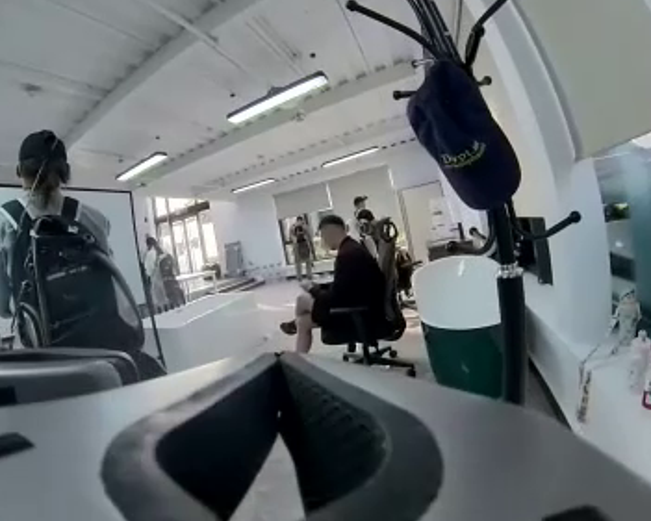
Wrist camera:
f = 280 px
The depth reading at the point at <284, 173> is 4.51 m.
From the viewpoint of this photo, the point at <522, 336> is 0.53 m away.
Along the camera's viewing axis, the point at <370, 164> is 4.53 m out.
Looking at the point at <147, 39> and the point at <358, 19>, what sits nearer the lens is the point at <147, 39>.
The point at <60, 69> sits 1.40 m from the camera.
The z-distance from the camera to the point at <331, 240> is 2.13 m.
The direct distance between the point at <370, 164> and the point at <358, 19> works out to 2.61 m.
